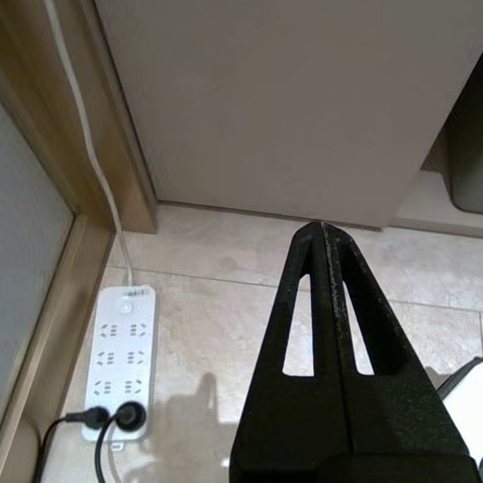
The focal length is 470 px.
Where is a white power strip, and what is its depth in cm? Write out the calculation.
Position in the image: (123, 348)
Edge pixels: (116, 441), (124, 286)
Size in the image = √((124 - 116)² + (441 - 286)²) = 155 px
Real size ≈ 24.5 cm
Distance = focal length · real size / size in the image = 470 · 24.5 / 155 = 74.3 cm
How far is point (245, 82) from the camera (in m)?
0.564
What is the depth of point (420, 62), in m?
0.514
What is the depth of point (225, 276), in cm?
81.1
